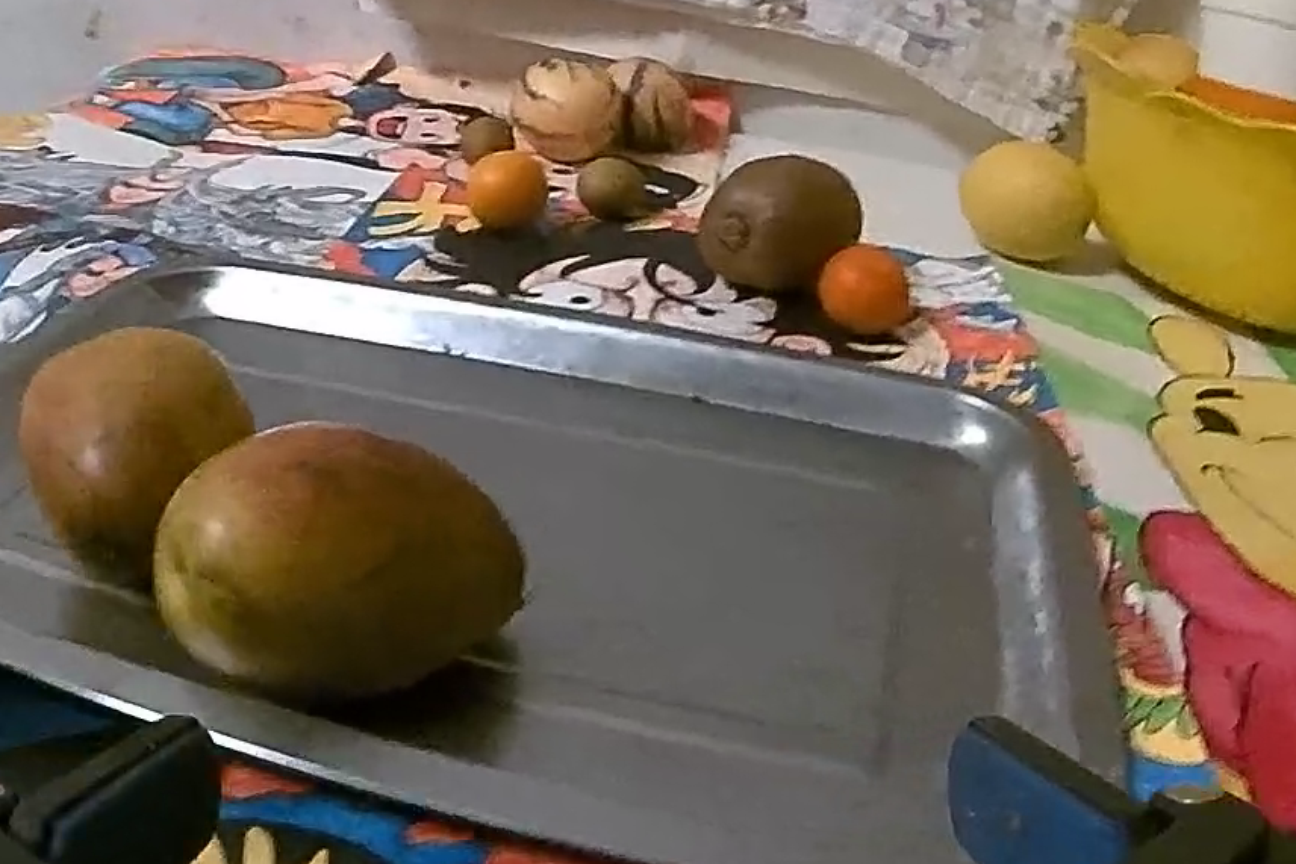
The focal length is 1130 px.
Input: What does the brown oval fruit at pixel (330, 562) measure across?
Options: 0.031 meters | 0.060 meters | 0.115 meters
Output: 0.060 meters
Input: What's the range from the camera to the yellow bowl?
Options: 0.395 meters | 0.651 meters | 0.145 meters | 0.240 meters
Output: 0.395 meters
